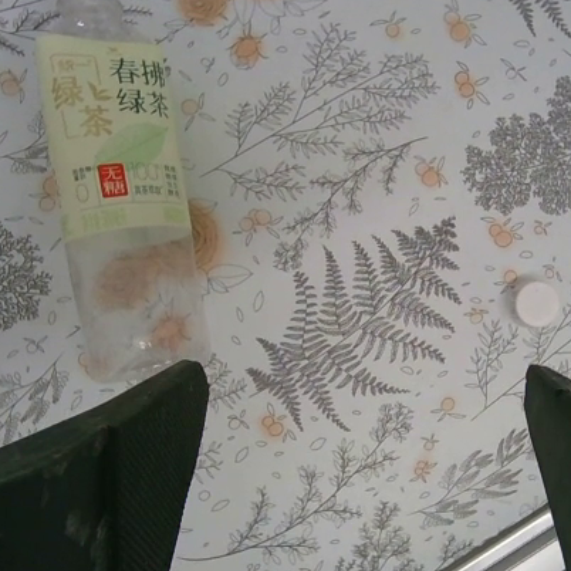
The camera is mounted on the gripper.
Prompt: The loose cap at <533, 303> is on the left or the right of the end effector?
Response: Right.

Prompt: The yellow-green bottle at <110, 175> is on the left or the right of the end effector?
Response: Left.

Prompt: If the hand keeps moving straight where it points, how far until the fingertips are level with the loose cap at <533, 303>?
Response: ~13.8 cm.

Prompt: Advance the TCP 20 cm along its approach direction: would it remain short of the yellow-green bottle at <110, 175>? Return a boolean.
Response: False

